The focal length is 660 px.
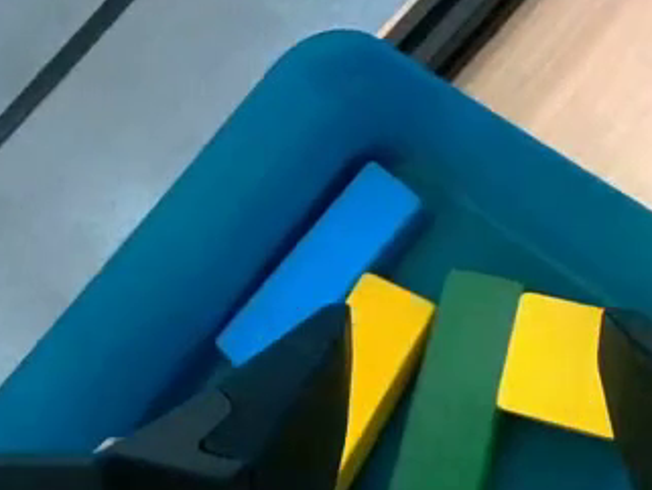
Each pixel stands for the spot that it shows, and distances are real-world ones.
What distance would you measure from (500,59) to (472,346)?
102mm

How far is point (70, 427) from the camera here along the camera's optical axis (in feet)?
0.638

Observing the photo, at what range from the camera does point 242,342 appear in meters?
0.206

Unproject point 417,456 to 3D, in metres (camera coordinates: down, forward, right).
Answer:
(0.056, 0.176, 0.025)

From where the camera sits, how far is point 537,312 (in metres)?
0.172

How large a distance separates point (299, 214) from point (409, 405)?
0.220ft

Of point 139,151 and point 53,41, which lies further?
point 53,41

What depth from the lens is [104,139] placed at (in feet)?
4.643

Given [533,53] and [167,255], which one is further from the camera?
[533,53]

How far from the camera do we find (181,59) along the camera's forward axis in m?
1.405

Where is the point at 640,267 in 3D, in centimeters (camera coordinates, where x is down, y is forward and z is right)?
(0.5, 14.7, 7.4)

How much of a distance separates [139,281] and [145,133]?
4.146ft

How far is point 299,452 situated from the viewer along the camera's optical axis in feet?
0.250

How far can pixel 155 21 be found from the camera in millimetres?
1473

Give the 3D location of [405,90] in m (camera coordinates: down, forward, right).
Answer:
(-0.040, 0.167, 0.021)

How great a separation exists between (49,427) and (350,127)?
0.388 ft

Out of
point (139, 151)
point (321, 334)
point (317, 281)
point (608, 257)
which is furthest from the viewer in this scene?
point (139, 151)

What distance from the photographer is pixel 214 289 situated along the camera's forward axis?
202mm

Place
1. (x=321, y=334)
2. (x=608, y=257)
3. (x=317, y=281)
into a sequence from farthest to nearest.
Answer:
(x=317, y=281) → (x=608, y=257) → (x=321, y=334)

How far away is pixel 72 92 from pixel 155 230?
145.8 centimetres

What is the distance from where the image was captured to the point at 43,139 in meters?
1.486

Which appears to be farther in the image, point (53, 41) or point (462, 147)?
point (53, 41)

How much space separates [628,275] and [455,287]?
48 millimetres
